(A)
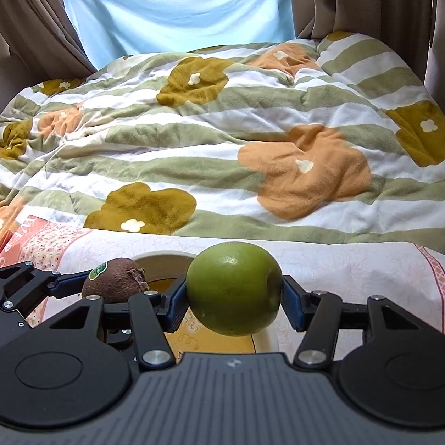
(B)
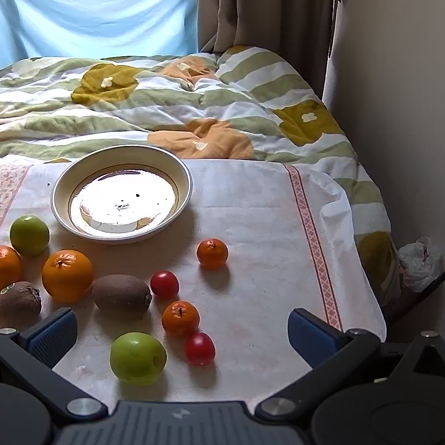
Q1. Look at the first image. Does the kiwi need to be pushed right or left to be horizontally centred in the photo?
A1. right

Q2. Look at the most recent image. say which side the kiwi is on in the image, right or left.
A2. left

